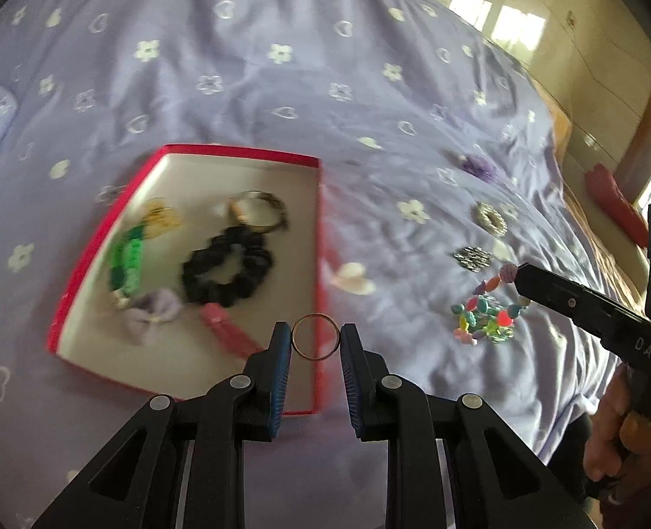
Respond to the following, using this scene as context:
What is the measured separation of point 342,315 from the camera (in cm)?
21.8

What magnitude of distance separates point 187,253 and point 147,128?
0.250 metres

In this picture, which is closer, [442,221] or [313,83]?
[442,221]

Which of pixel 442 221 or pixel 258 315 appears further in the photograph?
pixel 442 221

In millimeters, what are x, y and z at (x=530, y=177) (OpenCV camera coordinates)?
(617, -256, 600)

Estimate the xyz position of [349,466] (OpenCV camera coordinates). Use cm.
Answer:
(1.5, 11.8, 12.5)

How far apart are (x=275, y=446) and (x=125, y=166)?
36.0 centimetres

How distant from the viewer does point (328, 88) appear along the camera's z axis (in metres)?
0.434

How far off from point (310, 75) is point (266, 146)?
0.208 meters

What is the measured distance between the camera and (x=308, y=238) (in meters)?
0.265

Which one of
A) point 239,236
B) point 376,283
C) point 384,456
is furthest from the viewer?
point 376,283

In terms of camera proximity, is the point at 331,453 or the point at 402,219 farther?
the point at 402,219

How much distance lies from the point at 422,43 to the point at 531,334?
0.595 meters

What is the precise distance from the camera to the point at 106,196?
0.231m

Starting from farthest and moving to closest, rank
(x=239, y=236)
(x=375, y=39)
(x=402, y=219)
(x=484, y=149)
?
1. (x=484, y=149)
2. (x=375, y=39)
3. (x=402, y=219)
4. (x=239, y=236)

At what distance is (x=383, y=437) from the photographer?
0.066 meters

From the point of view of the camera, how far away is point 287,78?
401mm

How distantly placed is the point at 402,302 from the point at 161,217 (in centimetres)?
24.1

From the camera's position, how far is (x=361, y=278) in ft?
0.815

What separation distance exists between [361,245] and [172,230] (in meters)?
0.193

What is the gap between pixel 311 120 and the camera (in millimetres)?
389

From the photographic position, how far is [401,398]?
0.070m

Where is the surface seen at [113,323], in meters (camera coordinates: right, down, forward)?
(-0.172, 0.049, 0.166)
